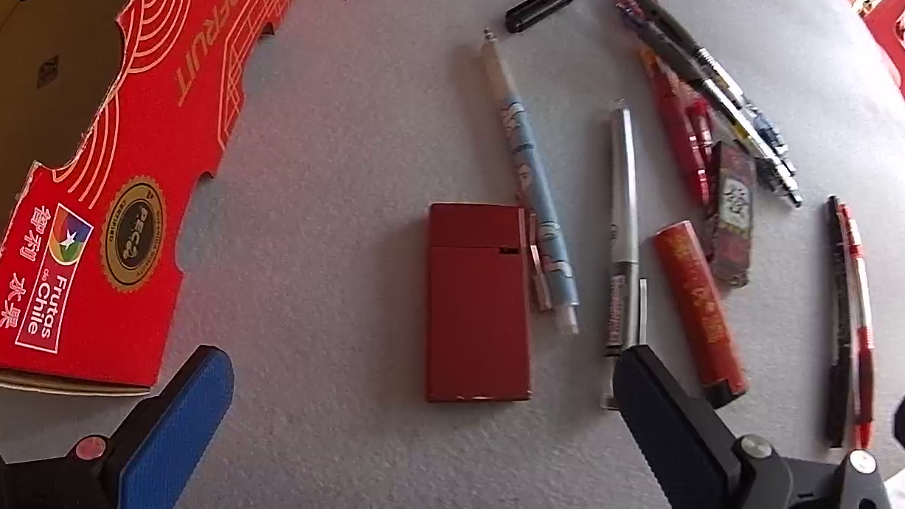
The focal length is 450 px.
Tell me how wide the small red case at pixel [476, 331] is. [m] 0.033m
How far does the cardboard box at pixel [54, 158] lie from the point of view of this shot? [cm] 16.7cm
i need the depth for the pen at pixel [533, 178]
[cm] 16.9cm
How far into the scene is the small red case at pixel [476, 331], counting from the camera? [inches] 5.7in
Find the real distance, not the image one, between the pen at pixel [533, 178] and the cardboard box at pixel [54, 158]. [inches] 8.8in
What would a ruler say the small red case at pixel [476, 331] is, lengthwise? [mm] 67mm
